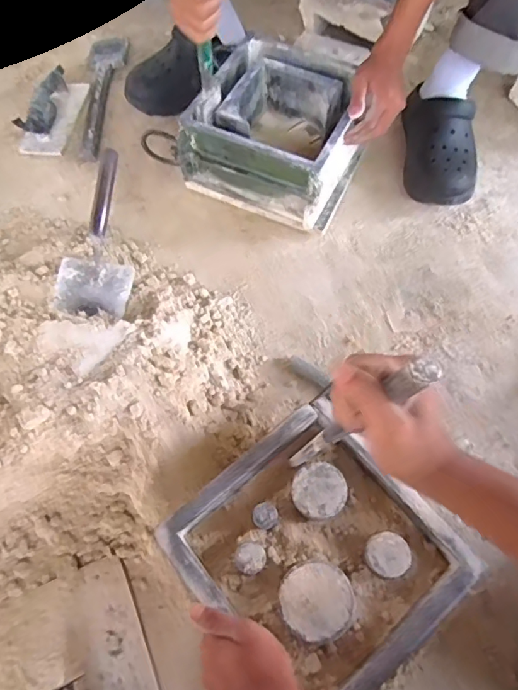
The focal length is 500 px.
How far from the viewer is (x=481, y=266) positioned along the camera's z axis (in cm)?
76.6

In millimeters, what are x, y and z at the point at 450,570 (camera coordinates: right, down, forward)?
(192, 225, 497)

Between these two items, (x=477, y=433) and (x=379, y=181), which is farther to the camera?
(x=379, y=181)

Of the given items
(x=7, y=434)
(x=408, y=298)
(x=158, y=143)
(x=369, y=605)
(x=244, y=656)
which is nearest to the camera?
(x=244, y=656)

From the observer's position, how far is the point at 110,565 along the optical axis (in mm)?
596

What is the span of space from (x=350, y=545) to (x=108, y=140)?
30.31 inches

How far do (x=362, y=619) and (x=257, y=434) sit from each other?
0.254 meters

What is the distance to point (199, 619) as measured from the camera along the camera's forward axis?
465 mm

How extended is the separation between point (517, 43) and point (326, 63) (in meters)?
0.263

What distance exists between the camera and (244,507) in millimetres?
552

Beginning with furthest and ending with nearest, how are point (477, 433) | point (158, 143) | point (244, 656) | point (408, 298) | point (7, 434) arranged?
point (158, 143)
point (408, 298)
point (477, 433)
point (7, 434)
point (244, 656)

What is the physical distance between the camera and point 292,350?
0.725 m

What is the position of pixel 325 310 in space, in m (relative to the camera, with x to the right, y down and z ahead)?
(0.100, -0.053, 0.749)

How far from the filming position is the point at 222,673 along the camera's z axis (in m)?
0.431

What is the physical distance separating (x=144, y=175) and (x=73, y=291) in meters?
0.254

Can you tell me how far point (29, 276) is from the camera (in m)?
0.731

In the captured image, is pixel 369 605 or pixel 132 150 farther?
pixel 132 150

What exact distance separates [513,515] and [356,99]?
0.589 meters

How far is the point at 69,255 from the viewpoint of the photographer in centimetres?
75.3

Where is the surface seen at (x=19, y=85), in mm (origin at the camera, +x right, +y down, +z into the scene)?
(-472, -512, 978)

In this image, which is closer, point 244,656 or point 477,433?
point 244,656

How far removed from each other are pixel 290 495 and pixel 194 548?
0.116 metres

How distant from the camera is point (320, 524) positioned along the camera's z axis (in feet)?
1.787
